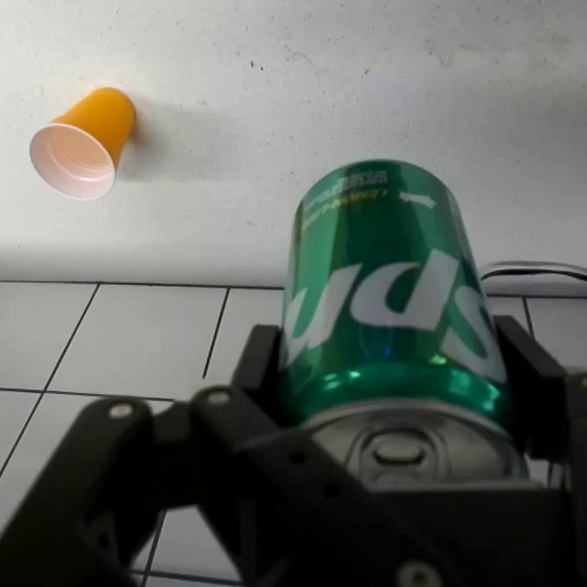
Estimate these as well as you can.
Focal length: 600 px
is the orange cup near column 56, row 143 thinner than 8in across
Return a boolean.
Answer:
true
